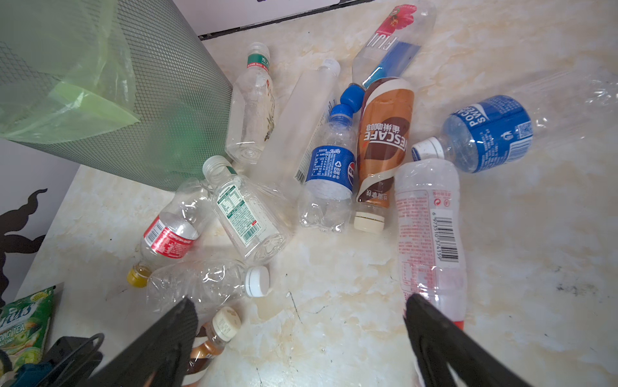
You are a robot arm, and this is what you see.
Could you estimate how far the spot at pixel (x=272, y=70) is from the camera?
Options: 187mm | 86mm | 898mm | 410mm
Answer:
410mm
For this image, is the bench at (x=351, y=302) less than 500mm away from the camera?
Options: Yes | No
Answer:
Yes
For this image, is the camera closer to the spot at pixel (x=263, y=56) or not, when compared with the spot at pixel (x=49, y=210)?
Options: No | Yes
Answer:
Yes
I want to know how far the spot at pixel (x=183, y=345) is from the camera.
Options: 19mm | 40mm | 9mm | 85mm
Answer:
85mm
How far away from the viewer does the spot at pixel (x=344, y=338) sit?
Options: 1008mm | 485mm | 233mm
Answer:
233mm
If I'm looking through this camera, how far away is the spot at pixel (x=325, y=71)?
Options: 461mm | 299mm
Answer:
299mm
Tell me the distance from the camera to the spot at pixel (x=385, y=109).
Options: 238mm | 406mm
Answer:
238mm
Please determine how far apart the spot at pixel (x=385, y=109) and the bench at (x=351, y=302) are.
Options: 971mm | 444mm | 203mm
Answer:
203mm
